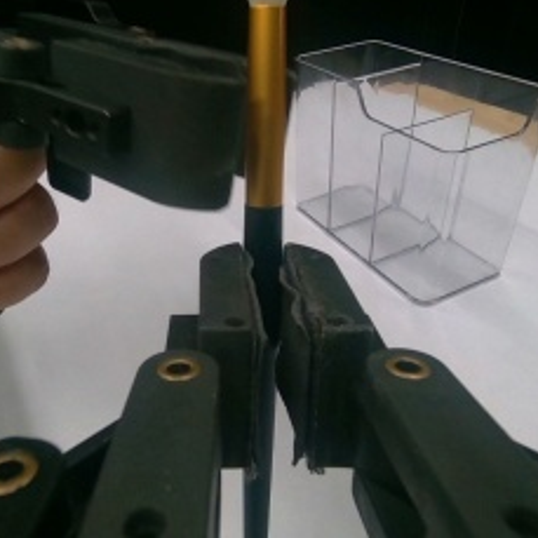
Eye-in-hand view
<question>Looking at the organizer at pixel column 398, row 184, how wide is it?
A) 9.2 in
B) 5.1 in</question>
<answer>B</answer>
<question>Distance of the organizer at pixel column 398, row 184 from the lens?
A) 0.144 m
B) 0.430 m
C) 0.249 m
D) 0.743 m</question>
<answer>C</answer>
